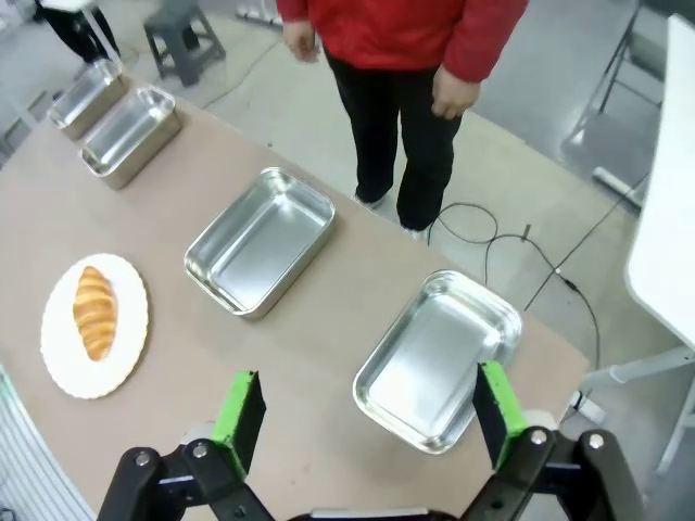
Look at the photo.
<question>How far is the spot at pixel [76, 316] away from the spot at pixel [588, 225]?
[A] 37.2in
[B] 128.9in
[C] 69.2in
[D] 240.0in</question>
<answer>[C]</answer>
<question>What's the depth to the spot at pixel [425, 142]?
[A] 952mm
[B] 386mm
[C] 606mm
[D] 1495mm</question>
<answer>[A]</answer>
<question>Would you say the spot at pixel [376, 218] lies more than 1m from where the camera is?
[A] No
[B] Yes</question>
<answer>[A]</answer>
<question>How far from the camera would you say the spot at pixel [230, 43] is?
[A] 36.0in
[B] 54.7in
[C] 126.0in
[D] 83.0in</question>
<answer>[D]</answer>
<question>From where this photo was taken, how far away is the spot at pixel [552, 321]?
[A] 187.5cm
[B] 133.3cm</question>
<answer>[B]</answer>
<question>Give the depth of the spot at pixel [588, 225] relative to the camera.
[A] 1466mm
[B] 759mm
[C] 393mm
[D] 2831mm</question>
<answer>[A]</answer>
